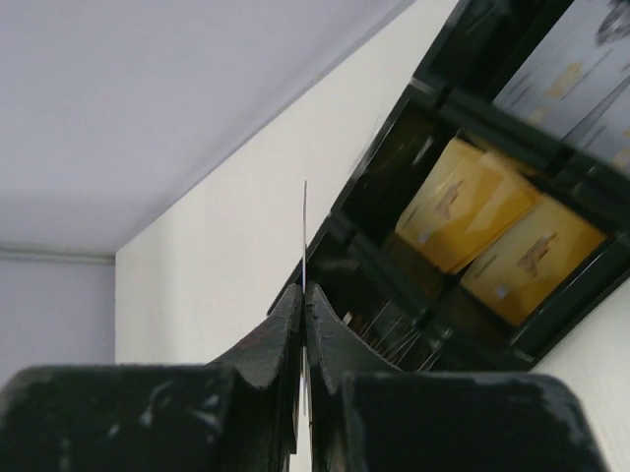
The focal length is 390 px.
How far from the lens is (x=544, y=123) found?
0.889 ft

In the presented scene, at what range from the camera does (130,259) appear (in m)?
0.881

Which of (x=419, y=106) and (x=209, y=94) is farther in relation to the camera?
(x=209, y=94)

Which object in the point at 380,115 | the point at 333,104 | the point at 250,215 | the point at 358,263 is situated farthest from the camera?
the point at 250,215

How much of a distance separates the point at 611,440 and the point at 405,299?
0.152 metres

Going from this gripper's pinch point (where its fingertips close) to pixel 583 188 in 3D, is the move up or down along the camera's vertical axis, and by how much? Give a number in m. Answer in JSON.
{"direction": "up", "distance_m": 0.047}

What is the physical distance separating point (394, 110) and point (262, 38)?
0.227 m

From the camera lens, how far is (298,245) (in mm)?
472

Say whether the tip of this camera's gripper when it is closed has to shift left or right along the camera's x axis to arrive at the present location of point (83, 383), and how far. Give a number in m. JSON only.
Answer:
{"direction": "left", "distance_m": 0.016}

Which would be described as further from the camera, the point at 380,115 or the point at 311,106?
the point at 311,106

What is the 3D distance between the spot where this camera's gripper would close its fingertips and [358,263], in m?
0.151

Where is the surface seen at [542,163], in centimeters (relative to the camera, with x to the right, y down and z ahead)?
(12.6, -4.2, 21.1)

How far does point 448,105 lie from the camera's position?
256 millimetres

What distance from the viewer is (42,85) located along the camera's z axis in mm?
442

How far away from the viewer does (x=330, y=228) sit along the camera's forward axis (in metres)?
0.321

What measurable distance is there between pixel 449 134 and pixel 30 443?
335 mm

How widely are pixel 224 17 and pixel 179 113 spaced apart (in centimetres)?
16.7

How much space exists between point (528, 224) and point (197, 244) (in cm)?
52.0

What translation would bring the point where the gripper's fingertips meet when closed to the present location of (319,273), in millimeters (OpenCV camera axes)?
(8, 11, 200)

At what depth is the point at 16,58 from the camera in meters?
0.405

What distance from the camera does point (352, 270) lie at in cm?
36.1

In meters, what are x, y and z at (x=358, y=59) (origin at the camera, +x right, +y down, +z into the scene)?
(0.050, -0.205, 0.437)

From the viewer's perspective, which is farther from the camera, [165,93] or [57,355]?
[57,355]

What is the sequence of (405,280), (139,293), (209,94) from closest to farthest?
(405,280) < (209,94) < (139,293)

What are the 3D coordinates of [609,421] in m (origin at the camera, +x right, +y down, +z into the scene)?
(0.185, 0.115, 0.240)

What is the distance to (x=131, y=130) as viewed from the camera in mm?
542

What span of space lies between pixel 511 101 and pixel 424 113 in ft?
0.221
